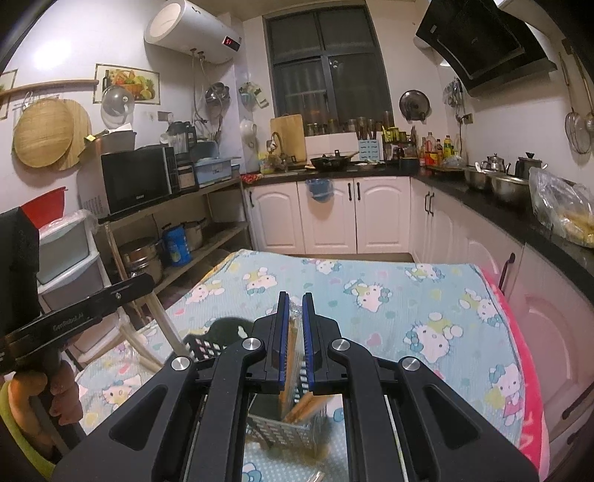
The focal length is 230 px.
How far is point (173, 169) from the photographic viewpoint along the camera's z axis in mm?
1035

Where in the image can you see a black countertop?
(493, 207)

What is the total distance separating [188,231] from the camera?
3.933 feet

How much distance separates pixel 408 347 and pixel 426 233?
3.368 feet

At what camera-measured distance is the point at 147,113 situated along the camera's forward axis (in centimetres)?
110.9

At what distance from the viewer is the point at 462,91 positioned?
108.1 cm

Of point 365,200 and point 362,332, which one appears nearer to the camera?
point 362,332

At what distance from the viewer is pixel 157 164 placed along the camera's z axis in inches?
36.31

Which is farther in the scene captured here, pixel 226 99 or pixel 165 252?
pixel 226 99

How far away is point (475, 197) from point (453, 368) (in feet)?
1.812

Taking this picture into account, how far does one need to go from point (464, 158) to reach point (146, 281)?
1.916 metres

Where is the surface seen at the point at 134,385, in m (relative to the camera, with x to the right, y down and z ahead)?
(-0.282, 0.249, 0.266)

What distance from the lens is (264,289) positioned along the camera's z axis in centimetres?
55.2

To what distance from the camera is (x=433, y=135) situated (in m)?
1.593

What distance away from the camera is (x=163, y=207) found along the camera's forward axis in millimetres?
964

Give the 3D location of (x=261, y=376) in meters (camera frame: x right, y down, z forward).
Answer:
(-0.011, 0.045, 0.068)

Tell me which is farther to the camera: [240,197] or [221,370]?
[240,197]

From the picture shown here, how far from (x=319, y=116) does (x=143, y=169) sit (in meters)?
1.724
